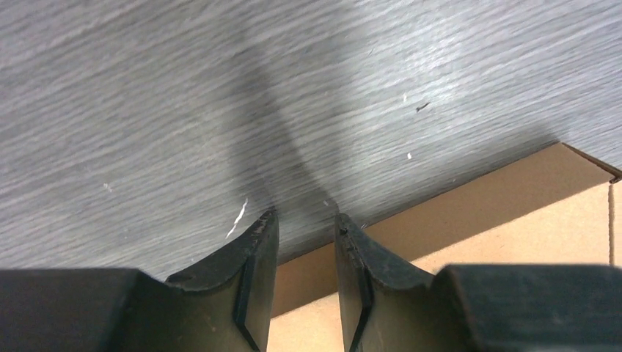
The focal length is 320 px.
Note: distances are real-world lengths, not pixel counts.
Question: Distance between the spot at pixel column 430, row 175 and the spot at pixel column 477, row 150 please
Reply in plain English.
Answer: I'd say 2.2 cm.

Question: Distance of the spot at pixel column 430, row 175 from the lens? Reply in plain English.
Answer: Its depth is about 14.2 cm.

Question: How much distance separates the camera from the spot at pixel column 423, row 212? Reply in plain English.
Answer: Roughly 14.7 cm from the viewpoint.

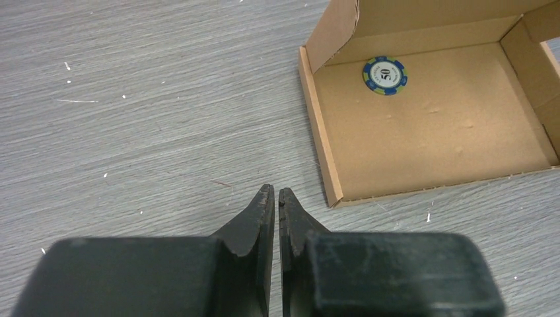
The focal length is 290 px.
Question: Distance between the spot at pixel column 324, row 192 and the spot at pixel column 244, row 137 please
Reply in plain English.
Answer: I'd say 8.1 cm.

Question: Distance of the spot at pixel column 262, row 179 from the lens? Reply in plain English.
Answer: Its depth is about 23.1 cm.

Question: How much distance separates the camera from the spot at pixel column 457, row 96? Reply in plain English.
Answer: Roughly 25.3 cm from the viewpoint.

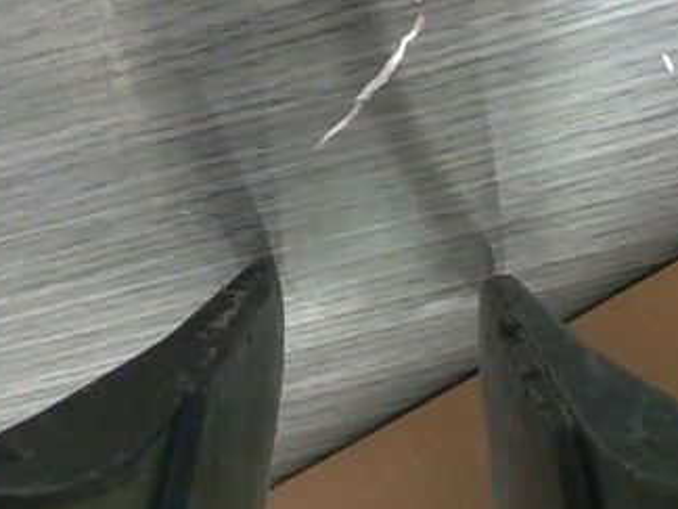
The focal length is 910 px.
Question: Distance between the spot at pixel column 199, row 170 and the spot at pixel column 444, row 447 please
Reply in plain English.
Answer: I'd say 7.2 cm.

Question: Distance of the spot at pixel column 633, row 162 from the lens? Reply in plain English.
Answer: Its depth is about 13.6 cm.

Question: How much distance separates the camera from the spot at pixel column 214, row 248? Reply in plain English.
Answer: Roughly 14.6 cm from the viewpoint.

